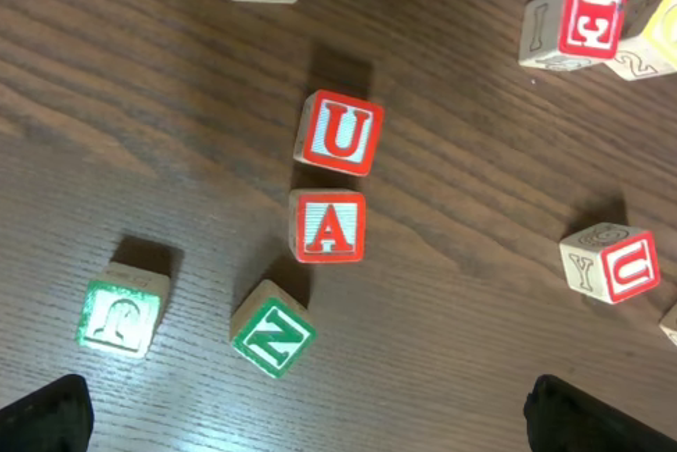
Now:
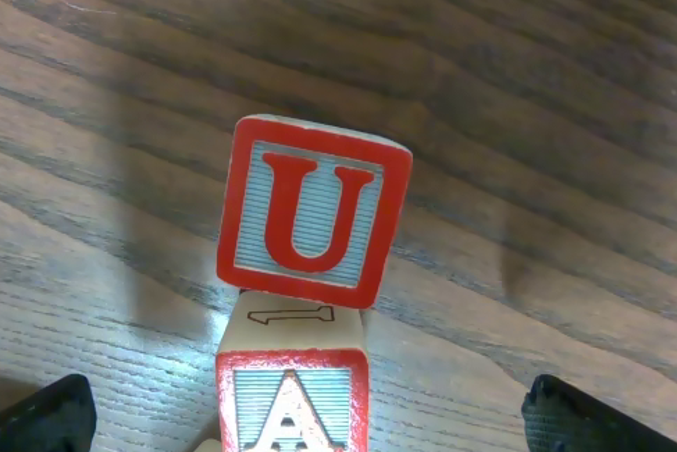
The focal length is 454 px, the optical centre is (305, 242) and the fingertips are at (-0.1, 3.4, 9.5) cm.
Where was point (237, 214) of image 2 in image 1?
[314, 130]
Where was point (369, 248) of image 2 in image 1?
[366, 145]
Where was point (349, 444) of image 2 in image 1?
[354, 244]
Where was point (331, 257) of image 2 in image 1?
[351, 150]
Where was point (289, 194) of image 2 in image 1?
[336, 121]
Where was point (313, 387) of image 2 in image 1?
[340, 213]
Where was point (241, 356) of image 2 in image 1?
[311, 196]
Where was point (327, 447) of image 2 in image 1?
[344, 245]
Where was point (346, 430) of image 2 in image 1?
[353, 237]
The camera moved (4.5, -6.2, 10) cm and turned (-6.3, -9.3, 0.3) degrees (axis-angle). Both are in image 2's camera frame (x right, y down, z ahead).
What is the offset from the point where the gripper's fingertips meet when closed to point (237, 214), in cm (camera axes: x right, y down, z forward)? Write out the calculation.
Same point in image 1: (314, 130)
Lens distortion: small
Without the rotation = (314, 130) rotated by (6.3, 9.3, -0.3) degrees = (390, 73)
Shift in x = 390 - 237 = 153 px
Pixels from centre = 390 - 305 = 85 px
Depth = (focal length * move right - pixels from centre * move ahead) / shift = (454 * 4.5 - 85 * 10) / 153 = (2043 - 850) / 153 = 1193 / 153 = 7.8 cm
Right of the camera = (x - centre x) * depth / focal length = (237 - 305) * 7.8 / 454 = -1.2 cm
Down from the camera = (y - centre y) * depth / focal length = (214 - 242) * 7.8 / 454 = -0.5 cm
From the fingertips = (right, down, depth) - fingertips = (-1.2, -0.5, 7.8) - (-0.1, 3.4, 9.5) = (-1.1, -3.9, -1.7) cm
Between the fingers? no
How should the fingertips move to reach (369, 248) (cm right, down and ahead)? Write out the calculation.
Same point in image 1: (366, 145)
Lens distortion: small
Without the rotation = (366, 145) rotated by (6.3, 9.3, -0.3) degrees = (446, 86)
Shift in y = 86 - 248 = -162 px
Pixels from centre = 86 - 242 = -156 px
Depth = (focal length * move down - pixels from centre * move ahead) / shift = (454 * (-6.2) - (-156) * 10) / (-162) = (-2814.8 - (-1560)) / (-162) = -1254.8 / (-162) = 7.7 cm
Right of the camera = (x - centre x) * depth / focal length = (369 - 305) * 7.7 / 454 = 1.1 cm
Down from the camera = (y - centre y) * depth / focal length = (248 - 242) * 7.7 / 454 = 0.1 cm
From the fingertips = (right, down, depth) - fingertips = (1.1, 0.1, 7.7) - (-0.1, 3.4, 9.5) = (1.2, -3.3, -1.8) cm
Between the fingers? no
